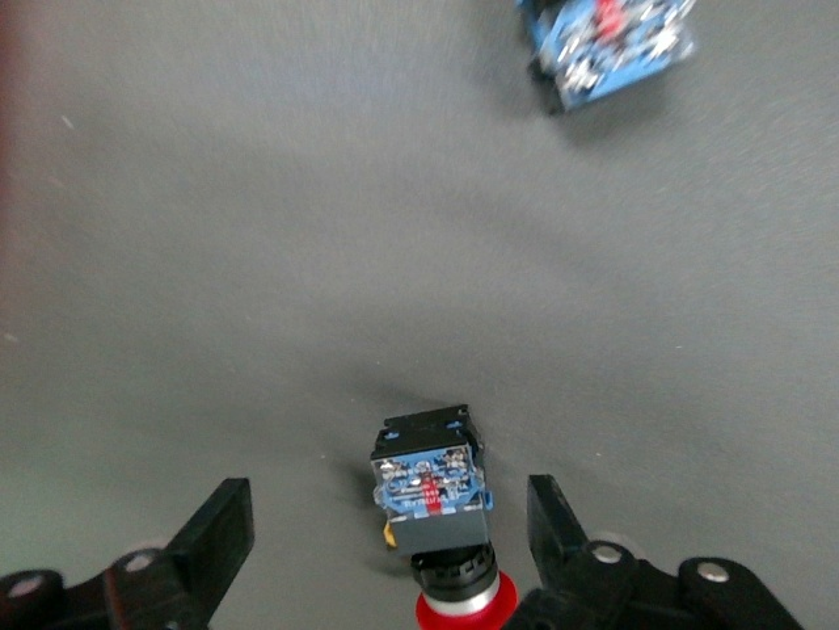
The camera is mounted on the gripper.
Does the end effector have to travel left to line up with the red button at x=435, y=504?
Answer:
No
